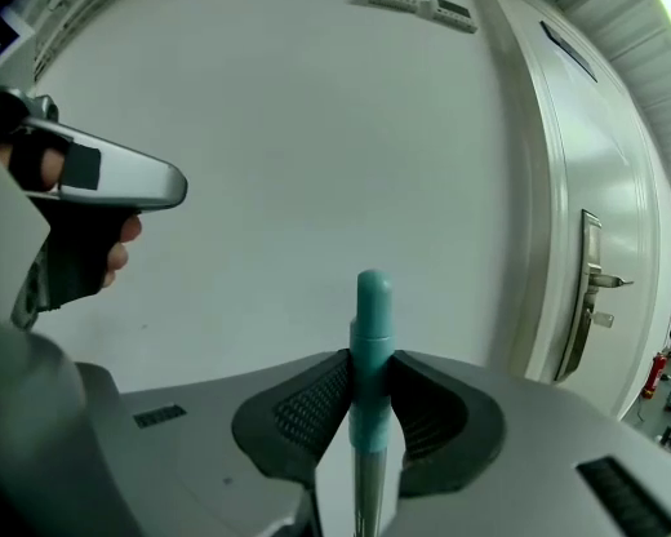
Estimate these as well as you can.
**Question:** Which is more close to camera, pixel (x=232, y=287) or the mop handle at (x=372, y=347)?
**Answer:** the mop handle at (x=372, y=347)

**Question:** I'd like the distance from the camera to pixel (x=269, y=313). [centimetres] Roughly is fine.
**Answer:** approx. 20 cm

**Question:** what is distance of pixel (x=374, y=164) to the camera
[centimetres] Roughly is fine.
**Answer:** approx. 19 cm

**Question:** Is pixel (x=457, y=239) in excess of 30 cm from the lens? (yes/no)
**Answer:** no

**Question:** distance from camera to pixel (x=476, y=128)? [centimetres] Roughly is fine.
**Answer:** approx. 18 cm

